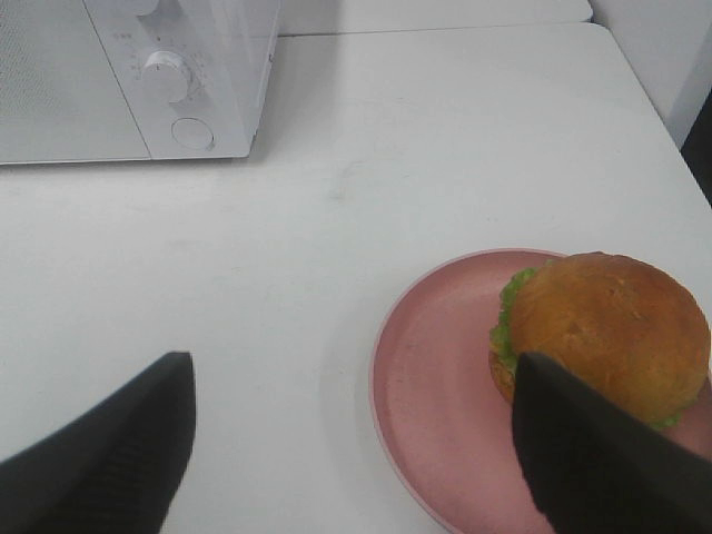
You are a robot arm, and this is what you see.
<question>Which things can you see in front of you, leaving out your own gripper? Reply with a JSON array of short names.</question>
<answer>["burger", "pink plate", "light grey appliance with knobs"]</answer>
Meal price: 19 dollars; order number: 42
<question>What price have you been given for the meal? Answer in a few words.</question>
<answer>19 dollars</answer>
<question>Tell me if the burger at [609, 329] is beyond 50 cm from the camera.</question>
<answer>No.</answer>
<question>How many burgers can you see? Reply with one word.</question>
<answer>One</answer>
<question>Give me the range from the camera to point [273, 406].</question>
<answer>37.7 cm.</answer>
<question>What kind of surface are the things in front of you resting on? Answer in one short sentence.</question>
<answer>They are resting on a plain white surface.</answer>
